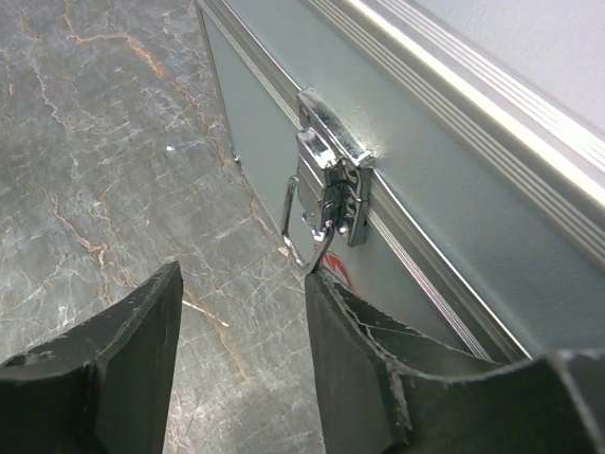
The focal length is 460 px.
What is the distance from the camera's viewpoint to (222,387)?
0.663 feet

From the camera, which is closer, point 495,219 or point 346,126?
point 495,219

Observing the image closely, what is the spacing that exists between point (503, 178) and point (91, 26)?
417 mm

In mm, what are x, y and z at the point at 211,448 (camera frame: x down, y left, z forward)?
(92, 38, 188)

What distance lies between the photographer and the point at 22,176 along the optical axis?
0.933 ft

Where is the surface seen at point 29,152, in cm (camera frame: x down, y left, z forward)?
(-5.2, 19.1, 29.7)

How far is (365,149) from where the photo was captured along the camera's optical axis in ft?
0.346

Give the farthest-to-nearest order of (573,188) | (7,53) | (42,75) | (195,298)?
(7,53) → (42,75) → (195,298) → (573,188)

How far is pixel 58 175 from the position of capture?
283mm

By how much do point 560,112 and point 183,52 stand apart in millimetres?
336

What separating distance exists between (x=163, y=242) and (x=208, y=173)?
0.054 metres

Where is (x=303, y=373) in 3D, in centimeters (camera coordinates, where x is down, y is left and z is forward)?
(6.5, 0.0, 20.5)

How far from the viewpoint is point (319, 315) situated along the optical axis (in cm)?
11.3

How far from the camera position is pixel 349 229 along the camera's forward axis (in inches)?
4.94

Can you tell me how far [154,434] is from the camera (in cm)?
9.6

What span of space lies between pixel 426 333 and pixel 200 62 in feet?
0.948

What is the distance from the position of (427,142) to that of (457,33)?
0.061ft

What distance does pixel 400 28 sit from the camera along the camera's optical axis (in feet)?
0.260

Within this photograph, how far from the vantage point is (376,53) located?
87 mm

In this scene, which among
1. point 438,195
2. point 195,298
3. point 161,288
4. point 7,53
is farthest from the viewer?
point 7,53

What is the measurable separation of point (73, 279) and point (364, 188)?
193 mm

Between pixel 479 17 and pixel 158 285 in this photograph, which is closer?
pixel 479 17

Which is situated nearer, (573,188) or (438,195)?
(573,188)
